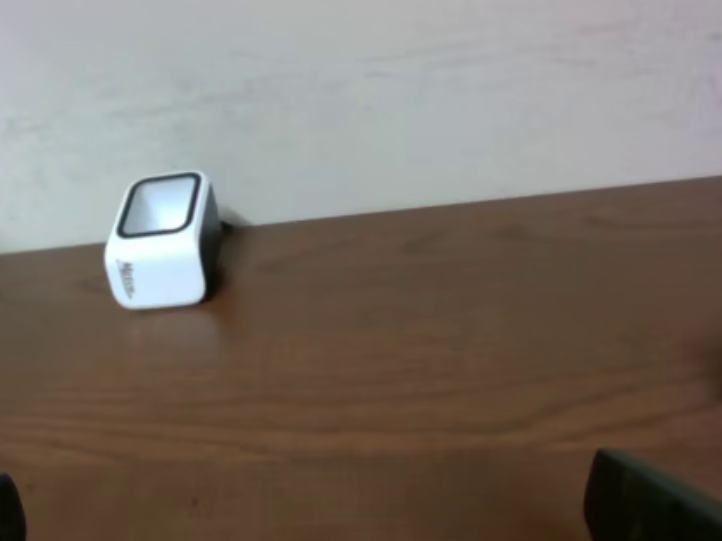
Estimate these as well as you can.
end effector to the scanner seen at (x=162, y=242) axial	15 in
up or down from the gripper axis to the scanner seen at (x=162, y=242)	down
